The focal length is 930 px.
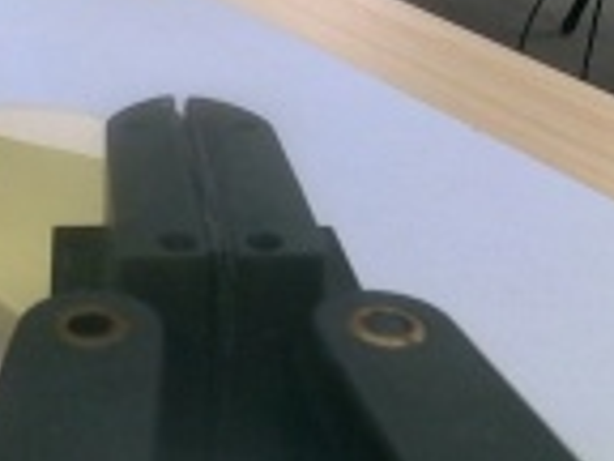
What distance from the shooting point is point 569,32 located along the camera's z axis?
1.758 m

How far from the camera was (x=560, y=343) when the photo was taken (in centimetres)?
31.6

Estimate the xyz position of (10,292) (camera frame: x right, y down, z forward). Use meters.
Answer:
(-0.041, 0.009, 0.126)

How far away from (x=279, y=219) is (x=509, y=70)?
1.279ft

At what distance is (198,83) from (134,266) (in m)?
0.297

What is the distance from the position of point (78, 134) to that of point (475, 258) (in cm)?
19.9

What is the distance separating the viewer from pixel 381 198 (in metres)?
0.347

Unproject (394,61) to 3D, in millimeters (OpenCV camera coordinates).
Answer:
(40, -80, 454)

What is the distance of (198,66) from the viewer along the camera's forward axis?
1.256 ft

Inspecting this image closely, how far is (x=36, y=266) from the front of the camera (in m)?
0.131

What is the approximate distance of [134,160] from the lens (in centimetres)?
10.4

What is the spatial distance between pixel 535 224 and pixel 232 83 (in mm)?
124

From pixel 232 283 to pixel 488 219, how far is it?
0.270m

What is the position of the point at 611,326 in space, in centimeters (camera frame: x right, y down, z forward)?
(9.3, 2.9, 32.6)

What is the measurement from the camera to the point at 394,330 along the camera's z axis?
0.273ft

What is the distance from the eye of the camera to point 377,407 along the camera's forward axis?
7.4 centimetres

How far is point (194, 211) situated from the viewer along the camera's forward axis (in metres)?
0.095
